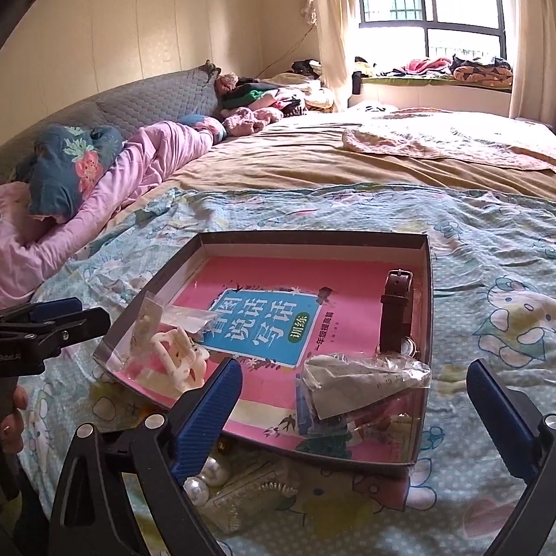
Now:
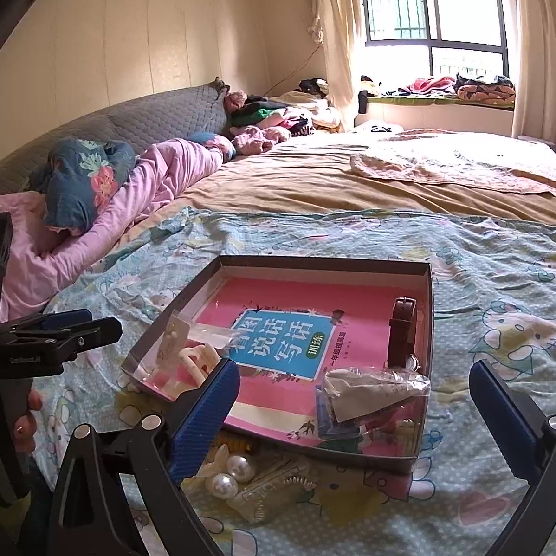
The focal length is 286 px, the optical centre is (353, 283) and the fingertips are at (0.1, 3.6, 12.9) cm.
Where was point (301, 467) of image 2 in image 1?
[279, 471]
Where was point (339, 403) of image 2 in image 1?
[320, 396]
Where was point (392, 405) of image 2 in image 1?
[385, 399]
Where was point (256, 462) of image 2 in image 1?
[229, 463]
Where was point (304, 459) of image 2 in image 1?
[283, 461]
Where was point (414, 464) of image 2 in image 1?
[411, 467]
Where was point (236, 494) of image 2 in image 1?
[207, 500]
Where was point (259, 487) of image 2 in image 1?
[232, 493]
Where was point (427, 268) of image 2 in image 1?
[424, 240]
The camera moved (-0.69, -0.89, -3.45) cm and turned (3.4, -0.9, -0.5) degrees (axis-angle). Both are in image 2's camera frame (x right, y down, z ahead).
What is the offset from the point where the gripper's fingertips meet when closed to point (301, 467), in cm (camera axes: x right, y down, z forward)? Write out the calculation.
Match in image 1: (279, 471)
Lens distortion: large, but it has little effect on this depth
With the camera's turn undone = (279, 471) rotated by (-3.4, 0.9, 0.5) degrees = (279, 495)
Disparity in y = 495 - 467 = 28 px
Pixels from centre = 495 - 283 = 212 px
Depth = (focal length * move down - pixels from centre * move ahead) / disparity = (286 * (-0.89) - 212 * (-3.45)) / 28 = (-254.54 - (-731.4)) / 28 = 476.86 / 28 = 17.0 cm
Right of the camera ~ -3.7 cm
Down from the camera ~ 13.1 cm
Offset = (right, down, depth) - fingertips = (-3.7, 13.1, 17.0) - (0.1, 3.6, 12.9) = (-3.8, 9.5, 4.1) cm
Between the fingers? no
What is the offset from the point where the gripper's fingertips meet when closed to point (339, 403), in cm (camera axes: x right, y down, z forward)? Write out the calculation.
Match in image 1: (320, 396)
Lens distortion: small
With the camera's turn undone = (320, 396) rotated by (-3.4, 0.9, 0.5) degrees = (323, 416)
Disparity in x = 323 - 339 = -16 px
Pixels from centre = 323 - 353 = -30 px
Depth = (focal length * move right - pixels from centre * move ahead) / disparity = (286 * (-0.69) - (-30) * (-3.45)) / (-16) = (-197.34 - 103.5) / (-16) = -300.84 / (-16) = 18.8 cm
Right of the camera ~ -1.0 cm
Down from the camera ~ 8.4 cm
Offset = (right, down, depth) - fingertips = (-1.0, 8.4, 18.8) - (0.1, 3.6, 12.9) = (-1.1, 4.8, 5.9) cm
Between the fingers? no
